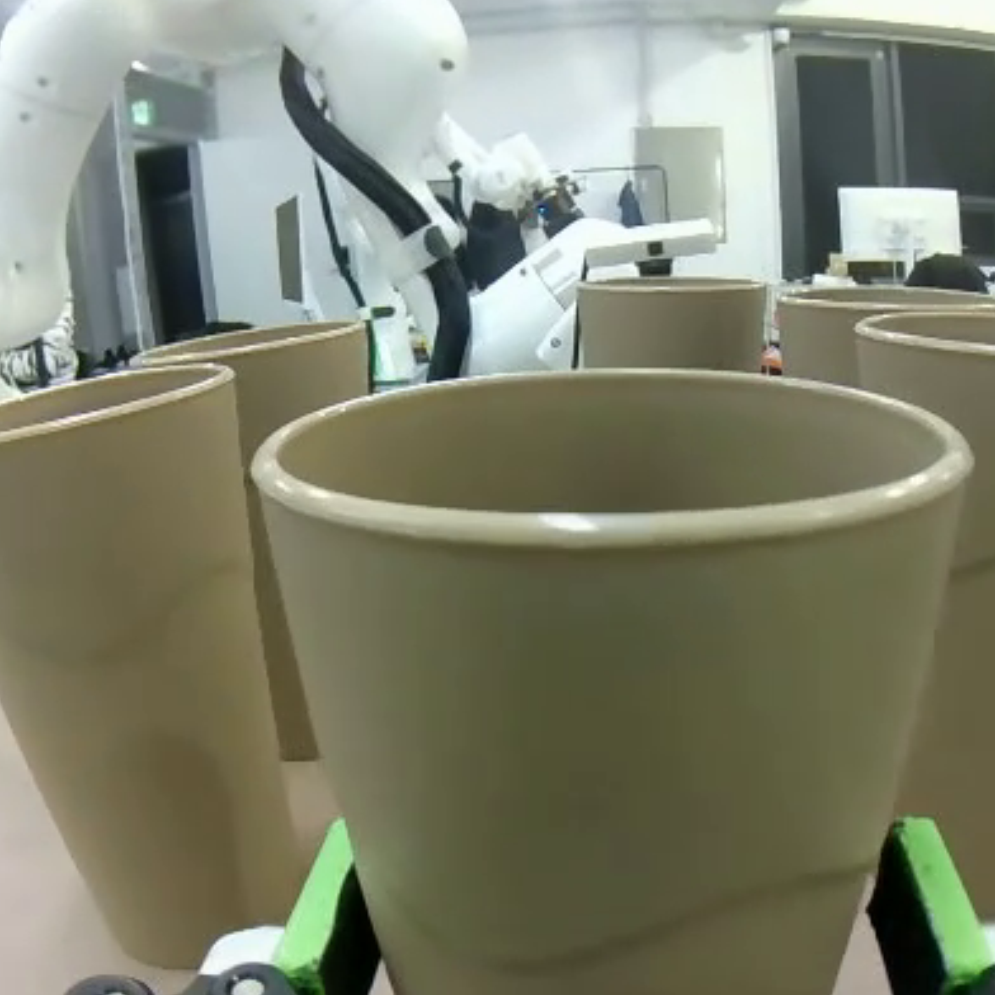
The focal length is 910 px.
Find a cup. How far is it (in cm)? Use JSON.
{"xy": [610, 638], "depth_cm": 6.6}
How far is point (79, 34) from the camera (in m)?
0.498
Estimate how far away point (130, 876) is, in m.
0.217
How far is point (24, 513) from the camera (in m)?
0.170
